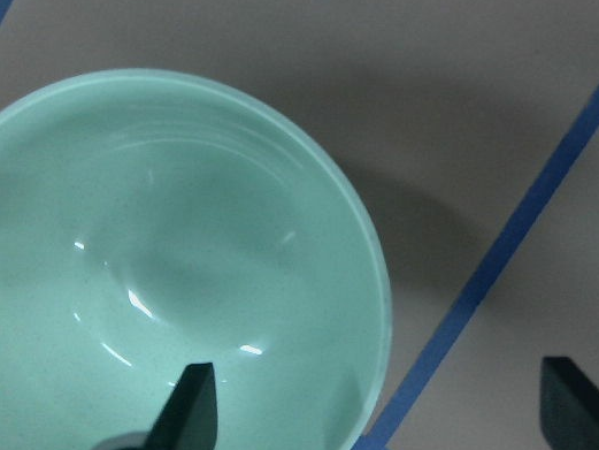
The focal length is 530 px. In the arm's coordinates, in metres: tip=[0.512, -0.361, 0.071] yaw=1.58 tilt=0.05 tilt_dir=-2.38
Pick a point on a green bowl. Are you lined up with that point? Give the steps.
Green bowl: pixel (158, 227)
Where the gripper would land: (374, 369)
Gap right in the image ≈ -0.084 m
Gap up in the image ≈ 0.037 m
Image right, in the arm's axes = (cos(yaw), sin(yaw)) = (cos(1.58), sin(1.58)) = (-0.009, 1.000)
Image up, in the arm's axes = (-sin(yaw), cos(yaw)) = (-1.000, -0.009)
Move = gap right × image right + gap up × image up = -0.084 × (-0.009, 1.000) + 0.037 × (-1.000, -0.009) = (-0.036, -0.084) m
Target = tip + move = (0.512, -0.361) + (-0.036, -0.084) = (0.476, -0.445) m
Length of the move = √((-0.036)² + (-0.084)²) = 0.091 m
Lined up (within 0.02 m)? 0.091 ≥ 0.02, so no
